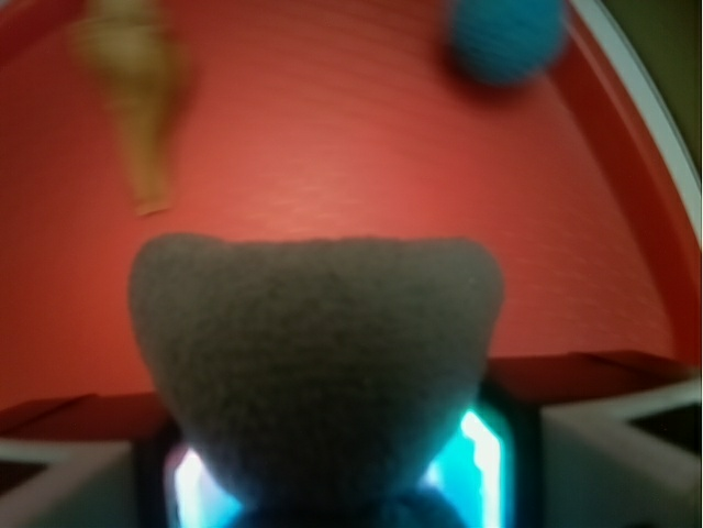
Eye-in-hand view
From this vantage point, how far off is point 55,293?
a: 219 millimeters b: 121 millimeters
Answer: b
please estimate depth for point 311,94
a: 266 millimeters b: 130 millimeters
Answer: b
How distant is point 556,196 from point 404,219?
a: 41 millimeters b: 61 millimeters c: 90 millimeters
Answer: b
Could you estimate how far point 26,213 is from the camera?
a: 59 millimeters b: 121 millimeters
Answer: b
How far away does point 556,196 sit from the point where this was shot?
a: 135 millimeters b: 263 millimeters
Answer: a
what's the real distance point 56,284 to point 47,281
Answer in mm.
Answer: 4 millimeters
